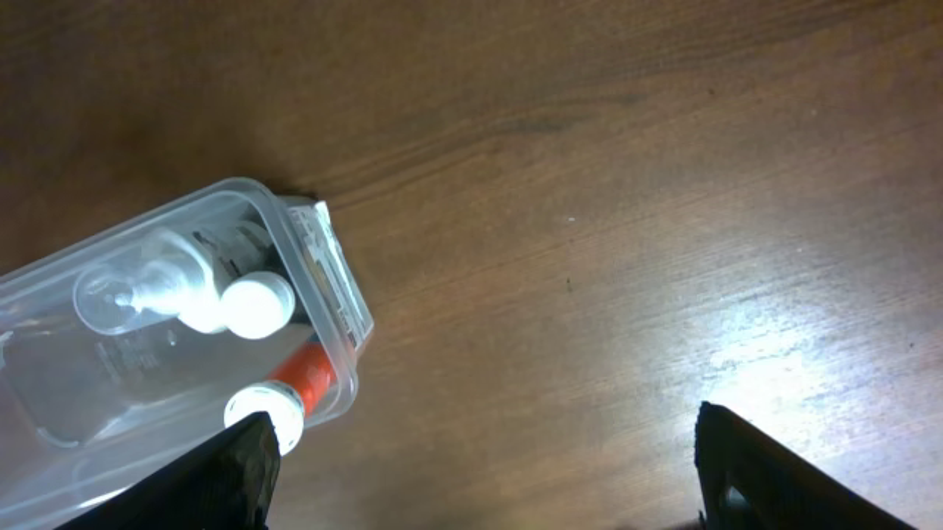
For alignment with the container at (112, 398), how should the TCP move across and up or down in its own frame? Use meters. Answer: Shift 0.277 m left and 0.177 m down.
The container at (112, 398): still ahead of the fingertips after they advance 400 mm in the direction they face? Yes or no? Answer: No.
